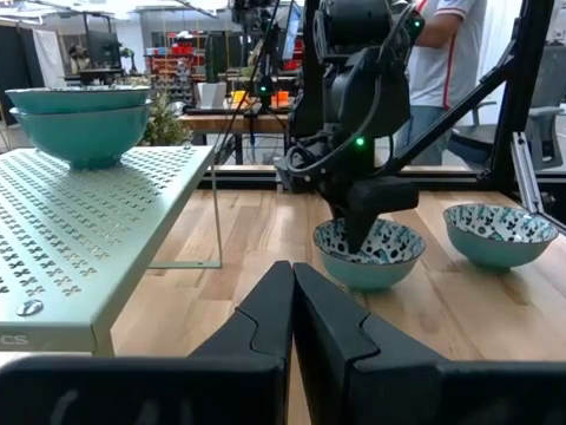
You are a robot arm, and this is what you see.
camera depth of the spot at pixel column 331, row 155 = 15.7 inches.
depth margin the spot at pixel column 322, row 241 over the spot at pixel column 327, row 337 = 14.9 inches.
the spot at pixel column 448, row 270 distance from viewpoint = 18.9 inches.
